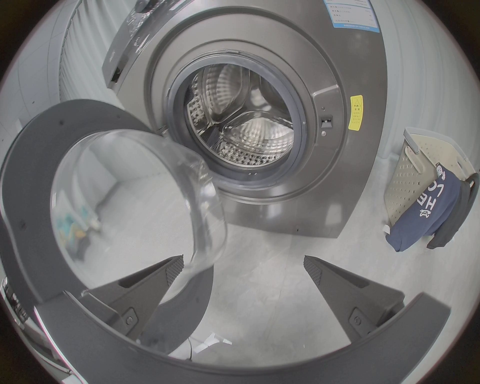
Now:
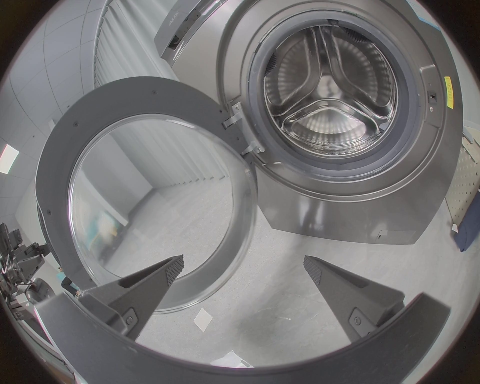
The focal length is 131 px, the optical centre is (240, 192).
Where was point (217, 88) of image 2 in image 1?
[148, 117]
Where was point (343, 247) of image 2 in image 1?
[271, 237]
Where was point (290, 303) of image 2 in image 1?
[228, 281]
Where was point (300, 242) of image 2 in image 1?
[238, 232]
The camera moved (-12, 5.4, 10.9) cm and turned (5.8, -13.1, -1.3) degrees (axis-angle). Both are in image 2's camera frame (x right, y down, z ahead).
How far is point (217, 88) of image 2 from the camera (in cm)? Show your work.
In image 1: (148, 117)
Lens distortion: too large to triangulate
Estimated depth ≈ 24.2 cm
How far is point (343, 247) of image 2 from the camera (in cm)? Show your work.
In image 1: (271, 237)
Lens distortion: too large to triangulate
Estimated depth ≈ 37.8 cm
